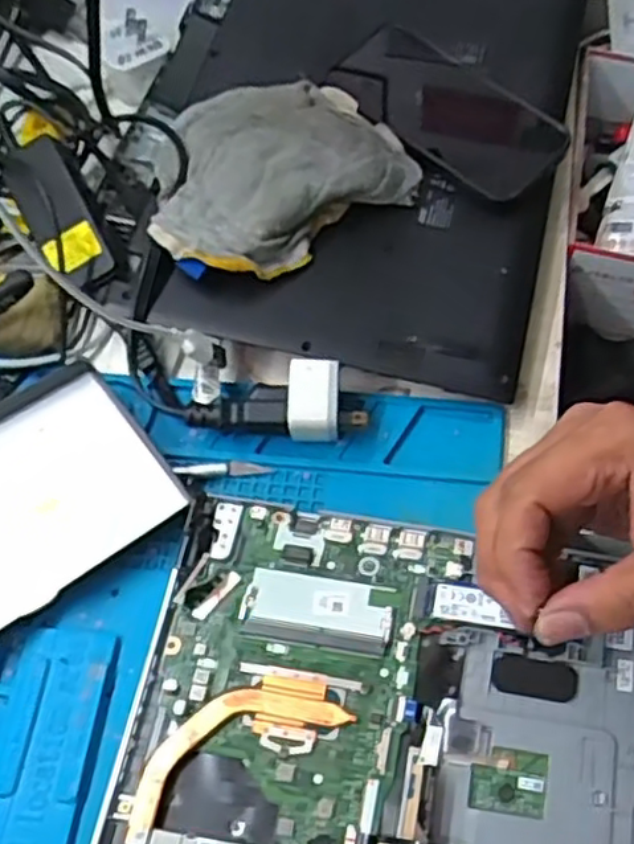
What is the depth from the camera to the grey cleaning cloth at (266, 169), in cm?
48.3
